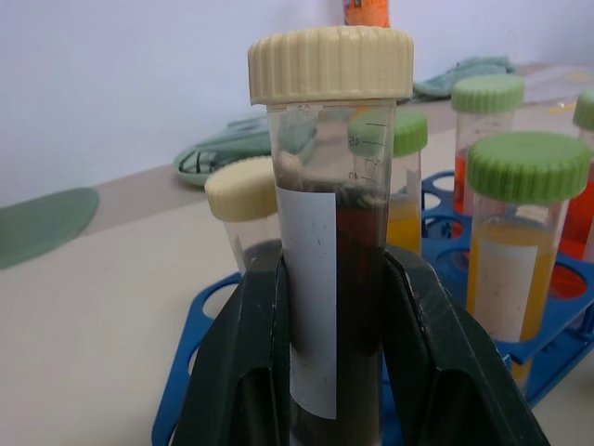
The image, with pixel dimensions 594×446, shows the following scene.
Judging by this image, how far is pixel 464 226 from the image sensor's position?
0.213 m

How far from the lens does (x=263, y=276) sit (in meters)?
0.076

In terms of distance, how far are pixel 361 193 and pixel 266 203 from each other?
2.59 inches

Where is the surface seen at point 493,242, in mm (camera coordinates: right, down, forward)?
(68, 6, 127)

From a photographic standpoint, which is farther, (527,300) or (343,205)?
(527,300)

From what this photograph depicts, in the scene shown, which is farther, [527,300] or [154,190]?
[154,190]

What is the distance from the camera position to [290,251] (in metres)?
0.080

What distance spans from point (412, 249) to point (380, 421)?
10.4cm

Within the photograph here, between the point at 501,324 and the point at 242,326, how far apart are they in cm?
11.6

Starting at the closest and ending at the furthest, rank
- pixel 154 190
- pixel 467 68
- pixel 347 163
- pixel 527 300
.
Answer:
pixel 347 163
pixel 527 300
pixel 154 190
pixel 467 68

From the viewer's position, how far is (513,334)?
5.41 inches

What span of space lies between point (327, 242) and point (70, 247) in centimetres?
39.4

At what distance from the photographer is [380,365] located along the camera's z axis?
8.9 cm

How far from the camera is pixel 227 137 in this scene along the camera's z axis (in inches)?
19.21

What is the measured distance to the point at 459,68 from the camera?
642 millimetres

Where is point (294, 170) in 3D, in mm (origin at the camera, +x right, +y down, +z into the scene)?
(0, -11, 74)

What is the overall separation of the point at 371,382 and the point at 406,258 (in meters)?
0.031

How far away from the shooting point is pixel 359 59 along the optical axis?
64 mm

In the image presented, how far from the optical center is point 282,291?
0.251 ft

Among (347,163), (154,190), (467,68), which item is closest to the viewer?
(347,163)

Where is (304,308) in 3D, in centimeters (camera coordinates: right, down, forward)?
(0.2, 1.9, 8.1)
